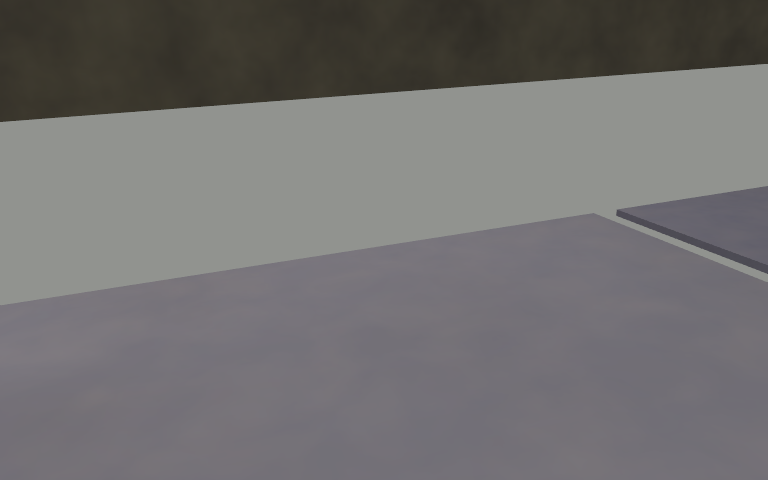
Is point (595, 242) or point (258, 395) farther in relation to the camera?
point (595, 242)

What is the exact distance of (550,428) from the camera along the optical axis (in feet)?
0.790

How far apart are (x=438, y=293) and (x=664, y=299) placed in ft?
0.449

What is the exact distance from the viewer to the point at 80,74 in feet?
5.060

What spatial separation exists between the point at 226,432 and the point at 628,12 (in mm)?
2175

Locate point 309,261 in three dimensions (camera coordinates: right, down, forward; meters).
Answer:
(-0.057, 0.016, 0.437)

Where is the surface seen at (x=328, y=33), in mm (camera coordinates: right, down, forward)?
(-165, -614, 1713)

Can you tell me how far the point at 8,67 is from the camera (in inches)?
58.53

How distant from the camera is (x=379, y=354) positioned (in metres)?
0.304

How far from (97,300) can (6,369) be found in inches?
3.36

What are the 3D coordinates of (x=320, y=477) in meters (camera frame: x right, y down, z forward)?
(-0.024, 0.091, 0.220)

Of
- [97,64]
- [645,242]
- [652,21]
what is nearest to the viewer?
[645,242]

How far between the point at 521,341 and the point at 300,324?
0.127 m

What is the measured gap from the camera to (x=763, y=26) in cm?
221.6

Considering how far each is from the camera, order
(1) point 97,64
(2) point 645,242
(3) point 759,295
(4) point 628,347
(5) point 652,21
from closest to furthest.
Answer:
(4) point 628,347
(3) point 759,295
(2) point 645,242
(1) point 97,64
(5) point 652,21

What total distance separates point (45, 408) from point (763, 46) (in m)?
2.697

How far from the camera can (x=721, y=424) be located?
0.238 metres

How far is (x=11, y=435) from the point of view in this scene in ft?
0.829

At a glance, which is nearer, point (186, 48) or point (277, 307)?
point (277, 307)

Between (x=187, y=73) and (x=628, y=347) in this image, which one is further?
(x=187, y=73)

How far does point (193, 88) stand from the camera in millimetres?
1641

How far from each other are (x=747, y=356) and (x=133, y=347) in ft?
1.059

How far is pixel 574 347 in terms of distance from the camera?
30.1 centimetres
